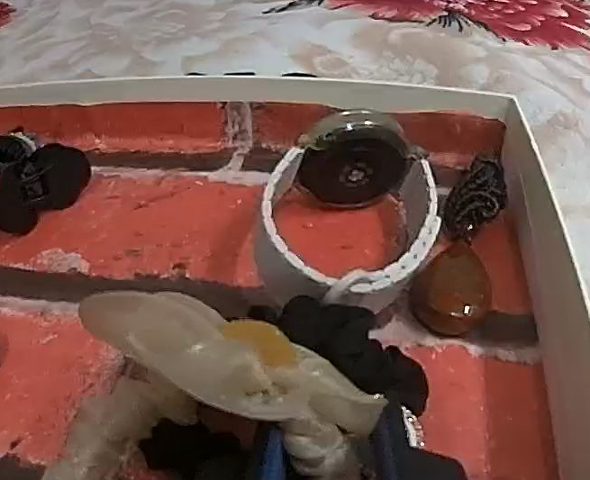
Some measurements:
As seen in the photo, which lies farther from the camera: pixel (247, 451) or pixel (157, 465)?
Pixel (157, 465)
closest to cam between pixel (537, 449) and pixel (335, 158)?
Pixel (537, 449)
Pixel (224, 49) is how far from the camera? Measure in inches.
13.4 in
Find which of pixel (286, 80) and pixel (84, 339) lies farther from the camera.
Pixel (286, 80)
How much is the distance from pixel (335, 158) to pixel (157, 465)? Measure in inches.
4.4 in
